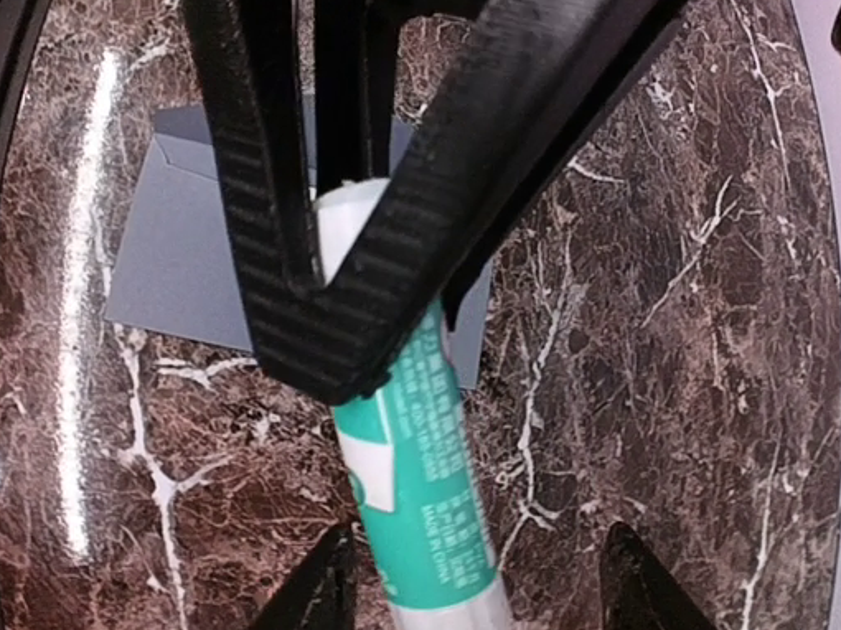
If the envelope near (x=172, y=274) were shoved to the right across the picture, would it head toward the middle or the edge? The middle.
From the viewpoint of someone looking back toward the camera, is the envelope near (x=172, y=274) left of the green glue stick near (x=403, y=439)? No.
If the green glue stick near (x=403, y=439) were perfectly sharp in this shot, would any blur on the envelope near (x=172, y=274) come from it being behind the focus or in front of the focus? Behind the focus.
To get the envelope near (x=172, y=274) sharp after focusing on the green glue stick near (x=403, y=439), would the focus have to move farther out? Yes.
